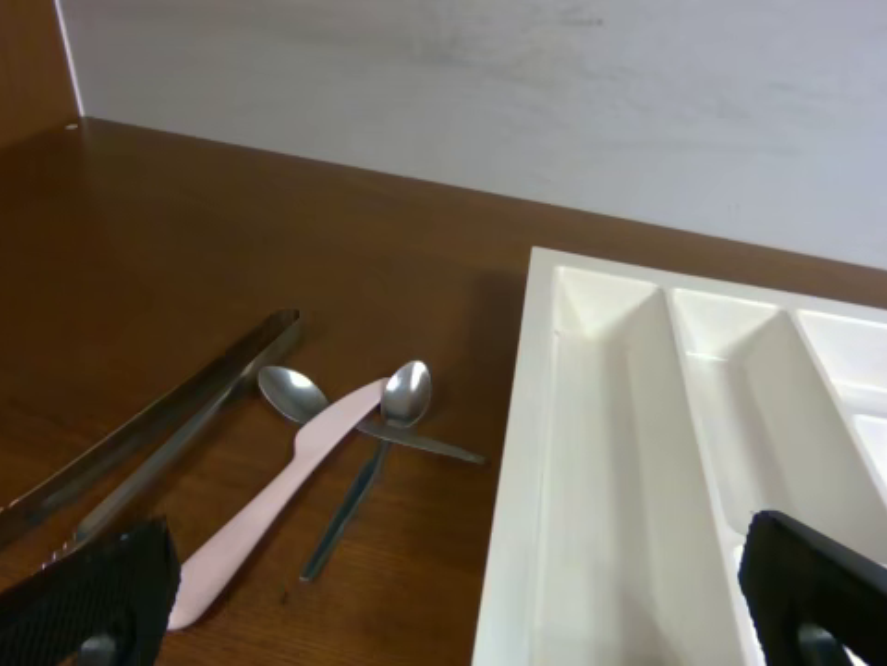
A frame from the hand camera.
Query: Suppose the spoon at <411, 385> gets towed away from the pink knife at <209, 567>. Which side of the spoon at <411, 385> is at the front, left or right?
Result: right
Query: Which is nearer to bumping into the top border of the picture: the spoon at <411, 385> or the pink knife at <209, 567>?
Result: the spoon
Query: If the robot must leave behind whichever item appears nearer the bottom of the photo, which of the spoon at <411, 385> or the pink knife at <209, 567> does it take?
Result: the spoon
